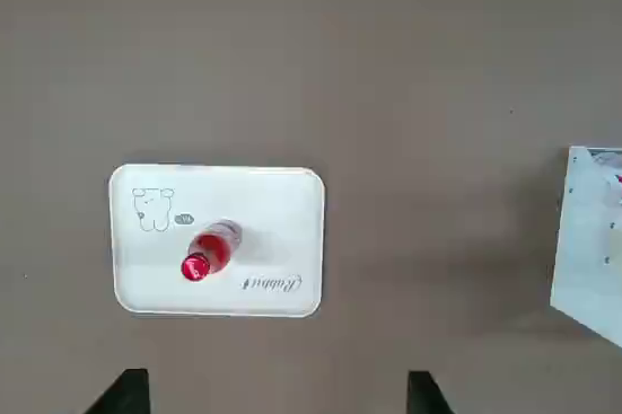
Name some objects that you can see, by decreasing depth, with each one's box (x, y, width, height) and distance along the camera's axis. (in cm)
1. white rectangular tray: [109, 165, 216, 152]; 63.6 cm
2. red bottle: [181, 220, 61, 62]; 50.0 cm

